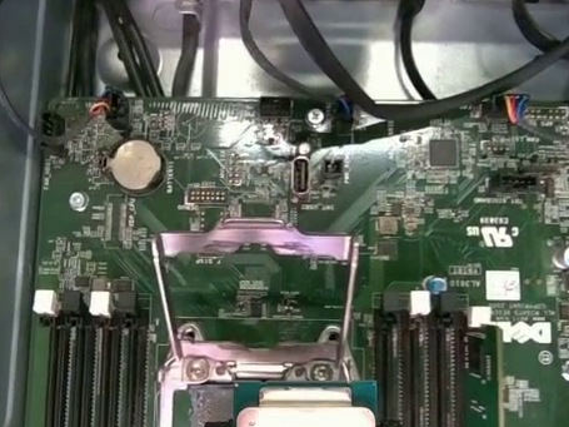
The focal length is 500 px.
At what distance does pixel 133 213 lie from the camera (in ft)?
0.649

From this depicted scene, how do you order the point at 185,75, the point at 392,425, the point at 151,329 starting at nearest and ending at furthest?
1. the point at 392,425
2. the point at 151,329
3. the point at 185,75

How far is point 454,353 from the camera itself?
18.4 cm

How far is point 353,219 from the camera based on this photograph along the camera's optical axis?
0.198 m

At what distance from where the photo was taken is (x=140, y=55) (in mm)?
218

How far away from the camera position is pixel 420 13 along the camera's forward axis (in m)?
0.225

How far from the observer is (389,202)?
19.9 cm

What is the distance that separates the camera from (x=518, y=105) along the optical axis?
7.30 inches

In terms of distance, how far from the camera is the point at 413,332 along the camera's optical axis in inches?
7.33

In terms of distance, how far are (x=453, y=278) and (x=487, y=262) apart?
0.049 feet

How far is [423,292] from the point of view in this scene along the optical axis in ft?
0.581

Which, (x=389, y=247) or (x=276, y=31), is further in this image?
(x=276, y=31)

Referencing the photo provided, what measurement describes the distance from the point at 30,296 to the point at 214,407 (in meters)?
0.084

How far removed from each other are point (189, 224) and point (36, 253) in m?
0.062

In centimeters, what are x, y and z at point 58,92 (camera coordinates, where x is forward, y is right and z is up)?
(21.5, -9.8, 5.3)

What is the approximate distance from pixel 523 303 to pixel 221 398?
0.122m

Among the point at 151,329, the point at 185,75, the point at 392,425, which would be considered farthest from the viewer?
the point at 185,75

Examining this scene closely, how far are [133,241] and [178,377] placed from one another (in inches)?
2.20

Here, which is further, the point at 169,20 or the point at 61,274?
the point at 169,20

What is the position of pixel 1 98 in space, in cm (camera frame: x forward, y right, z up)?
(16.7, -9.6, 3.9)

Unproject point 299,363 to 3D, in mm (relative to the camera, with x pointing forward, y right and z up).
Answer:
(183, 6, -56)

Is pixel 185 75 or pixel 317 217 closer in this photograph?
pixel 317 217

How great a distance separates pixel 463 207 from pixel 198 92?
0.123 metres
